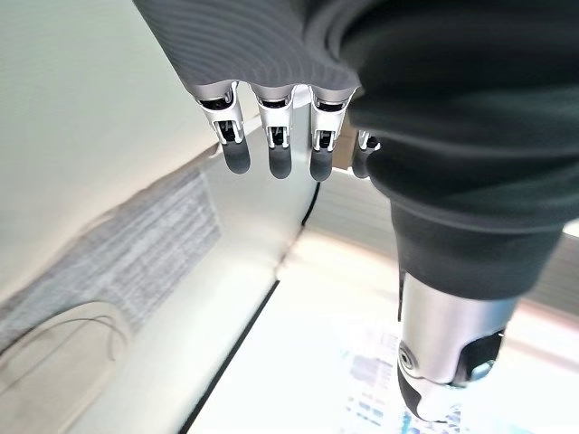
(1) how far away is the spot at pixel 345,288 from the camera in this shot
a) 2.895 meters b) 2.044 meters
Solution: b
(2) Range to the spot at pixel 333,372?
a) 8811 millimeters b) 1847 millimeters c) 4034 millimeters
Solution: b
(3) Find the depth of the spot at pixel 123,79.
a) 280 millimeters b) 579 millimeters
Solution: a
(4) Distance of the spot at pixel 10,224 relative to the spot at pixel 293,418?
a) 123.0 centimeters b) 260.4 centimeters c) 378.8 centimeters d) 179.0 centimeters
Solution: d
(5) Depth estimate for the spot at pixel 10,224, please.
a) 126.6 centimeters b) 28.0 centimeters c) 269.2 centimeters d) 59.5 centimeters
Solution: b
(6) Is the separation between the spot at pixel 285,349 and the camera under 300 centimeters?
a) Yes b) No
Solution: a
